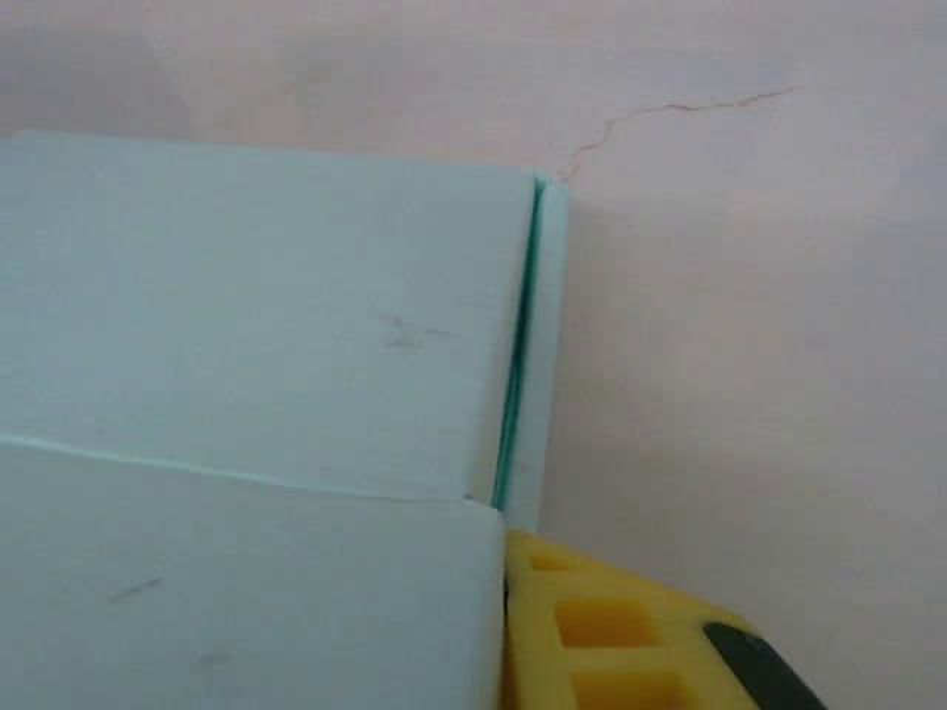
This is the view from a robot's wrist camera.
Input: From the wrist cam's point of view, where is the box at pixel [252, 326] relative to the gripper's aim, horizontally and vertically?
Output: left: 4.1 centimetres / up: 3.0 centimetres
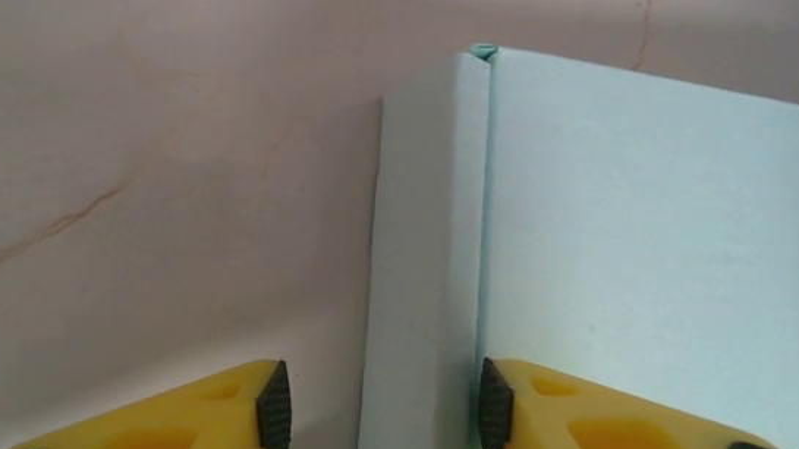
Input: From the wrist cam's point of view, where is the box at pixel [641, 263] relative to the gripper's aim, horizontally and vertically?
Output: right: 4.7 centimetres / up: 1.2 centimetres
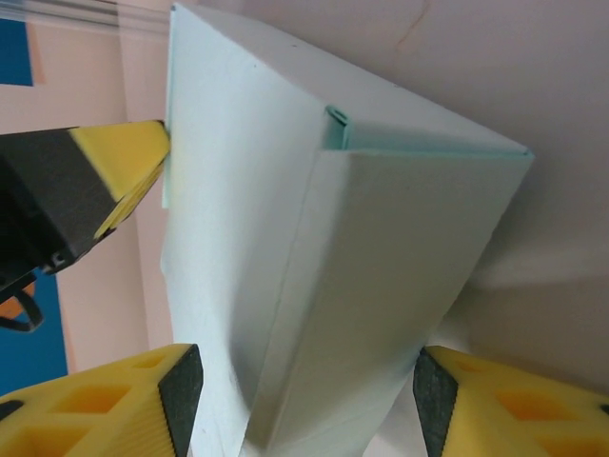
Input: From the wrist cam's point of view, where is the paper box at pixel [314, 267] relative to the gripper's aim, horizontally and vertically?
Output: right: 0.1 centimetres / up: 4.2 centimetres
